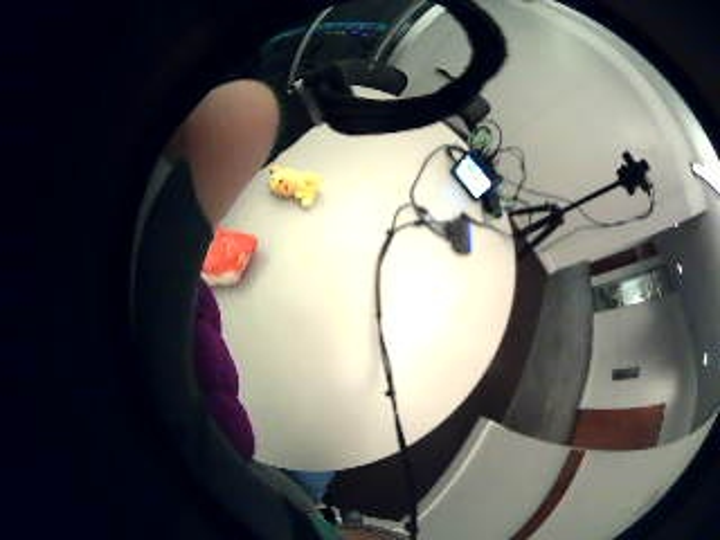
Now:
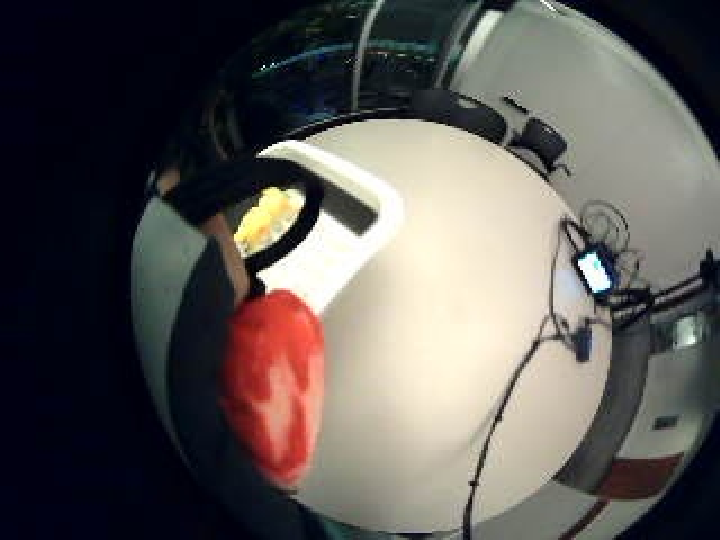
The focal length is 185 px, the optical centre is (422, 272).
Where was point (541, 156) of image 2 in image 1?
[465, 120]
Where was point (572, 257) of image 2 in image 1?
[451, 169]
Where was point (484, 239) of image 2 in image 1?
[347, 148]
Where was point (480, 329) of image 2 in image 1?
[325, 203]
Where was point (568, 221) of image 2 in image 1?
[455, 147]
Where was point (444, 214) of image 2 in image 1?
[317, 136]
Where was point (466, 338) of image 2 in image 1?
[311, 209]
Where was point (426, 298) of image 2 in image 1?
hidden
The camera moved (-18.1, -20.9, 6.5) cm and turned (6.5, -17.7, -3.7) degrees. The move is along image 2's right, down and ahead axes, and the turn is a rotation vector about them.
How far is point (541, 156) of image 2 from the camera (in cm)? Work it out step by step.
Match in image 1: (465, 120)
Lens distortion: too large to triangulate
Estimated depth ≈ 125.8 cm
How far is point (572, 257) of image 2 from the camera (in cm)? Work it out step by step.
Match in image 1: (451, 169)
Lens distortion: too large to triangulate
Estimated depth ≈ 43.5 cm
